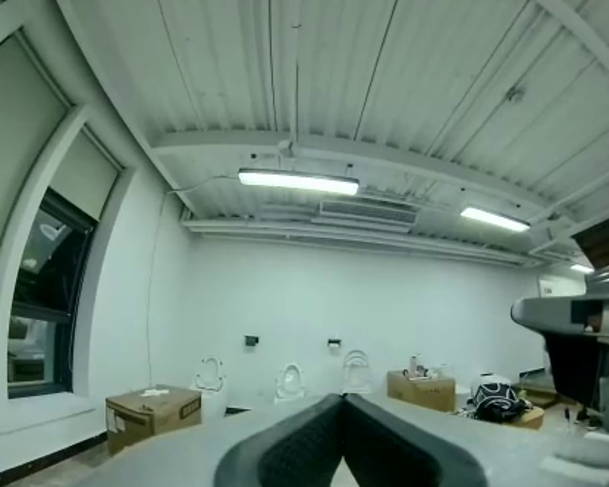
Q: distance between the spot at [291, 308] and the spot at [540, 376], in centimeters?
499.4 centimeters or so.
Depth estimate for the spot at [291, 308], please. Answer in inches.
The depth is 119.1 inches.
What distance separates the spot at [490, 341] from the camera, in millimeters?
Somewhere near 2750 millimeters.
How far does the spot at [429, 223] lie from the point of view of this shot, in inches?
Close to 124.6 inches.
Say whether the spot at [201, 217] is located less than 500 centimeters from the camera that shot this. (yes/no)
yes
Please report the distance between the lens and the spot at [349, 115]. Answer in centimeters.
180.9 centimeters from the camera.
